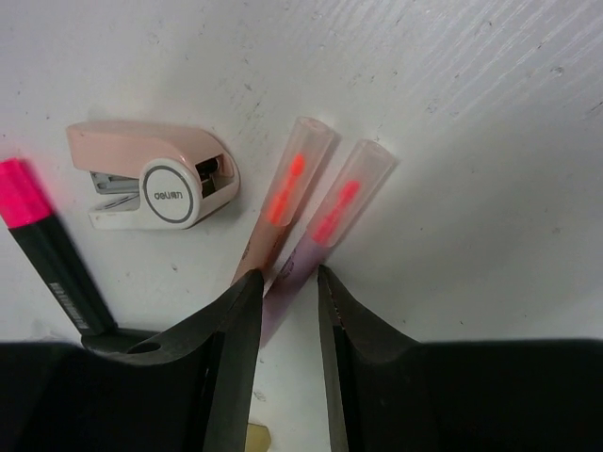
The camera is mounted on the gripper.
How far must the fingertips go to be at the small pink stapler, in centimeters?

Roughly 5.9 centimeters.

aim check on the pen @ column 369, row 162, tolerance 2.3 centimeters
(yes/no)

No.

Work out how far the gripper fingertips are from the pink cap. Give it in centimeters.

Roughly 14.4 centimeters.

